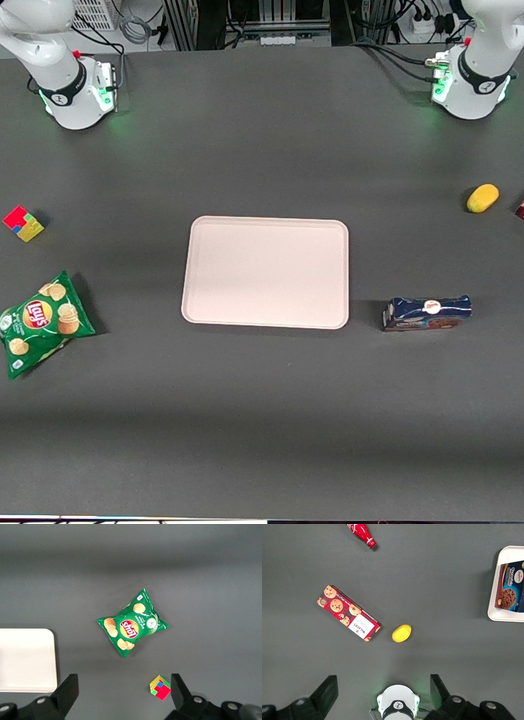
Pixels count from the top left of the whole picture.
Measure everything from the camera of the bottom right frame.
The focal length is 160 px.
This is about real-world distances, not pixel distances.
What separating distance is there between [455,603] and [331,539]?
1.643 ft

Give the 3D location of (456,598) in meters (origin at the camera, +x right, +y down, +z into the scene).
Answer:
(0.233, -0.096, 0.594)

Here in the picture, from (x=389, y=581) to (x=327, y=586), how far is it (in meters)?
0.219

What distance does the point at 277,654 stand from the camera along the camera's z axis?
66.3cm

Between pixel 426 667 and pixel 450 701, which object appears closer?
pixel 450 701

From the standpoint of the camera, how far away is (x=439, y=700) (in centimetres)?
11.7

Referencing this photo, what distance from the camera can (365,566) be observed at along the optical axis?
1.864ft

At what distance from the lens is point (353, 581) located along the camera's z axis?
583 millimetres

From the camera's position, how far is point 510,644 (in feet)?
2.092

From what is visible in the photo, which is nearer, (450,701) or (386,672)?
(450,701)

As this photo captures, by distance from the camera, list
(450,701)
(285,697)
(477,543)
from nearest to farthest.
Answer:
(450,701), (477,543), (285,697)

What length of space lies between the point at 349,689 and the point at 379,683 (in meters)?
0.139

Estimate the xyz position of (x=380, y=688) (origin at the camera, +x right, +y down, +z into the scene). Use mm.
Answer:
(-63, 289, 707)

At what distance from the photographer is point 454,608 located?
0.605m

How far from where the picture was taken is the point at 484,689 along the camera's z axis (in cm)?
69.6

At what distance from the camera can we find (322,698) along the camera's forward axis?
11.9cm

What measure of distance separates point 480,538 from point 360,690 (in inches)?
30.00

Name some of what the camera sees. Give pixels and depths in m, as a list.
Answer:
- tray (494, 611): 0.598 m
- cookie box (511, 585): 0.487 m
